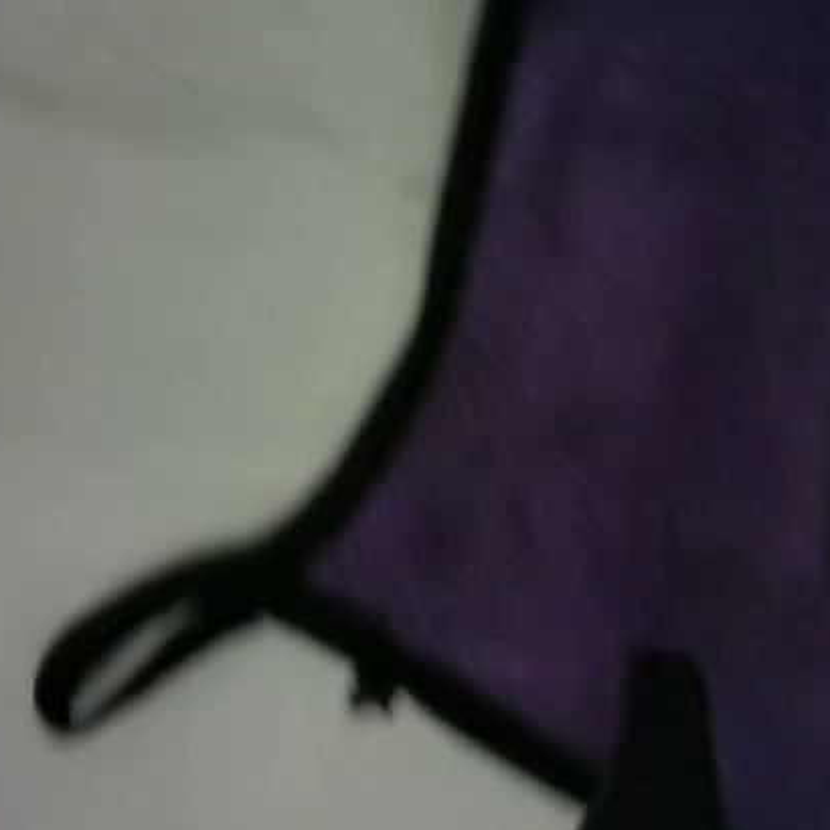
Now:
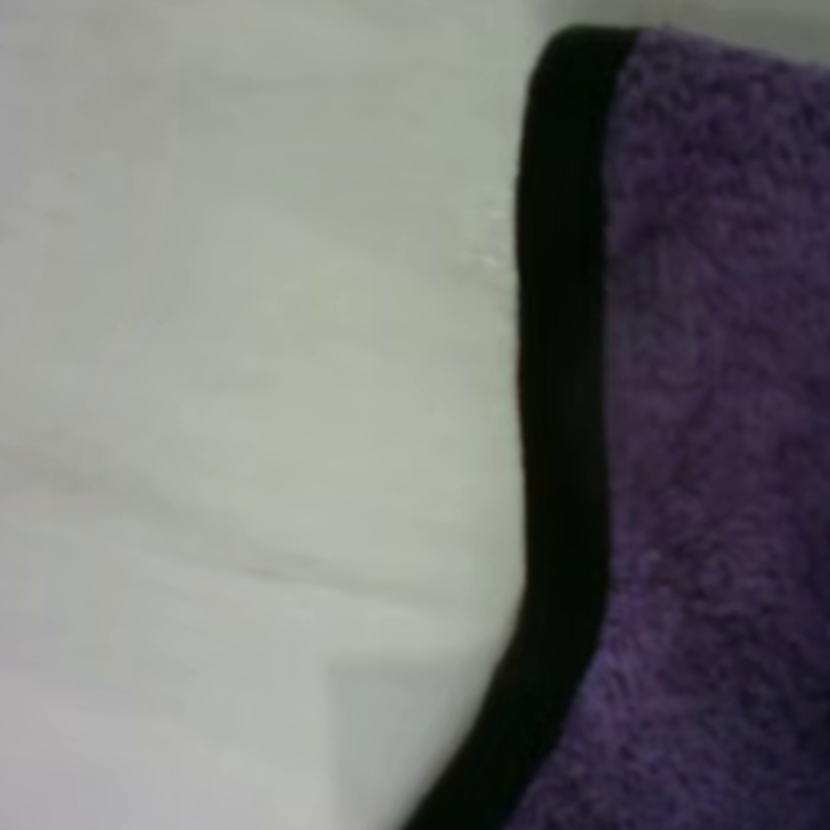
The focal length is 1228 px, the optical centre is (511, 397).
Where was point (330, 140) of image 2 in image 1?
out of view
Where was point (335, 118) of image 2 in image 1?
out of view
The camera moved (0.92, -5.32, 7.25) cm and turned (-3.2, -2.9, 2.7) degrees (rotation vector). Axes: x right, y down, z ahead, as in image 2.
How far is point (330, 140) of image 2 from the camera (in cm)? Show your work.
In image 1: out of view, so can't triangulate
Depth ≈ 11.9 cm
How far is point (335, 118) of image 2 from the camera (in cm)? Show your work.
In image 1: out of view, so can't triangulate
Depth ≈ 11.9 cm
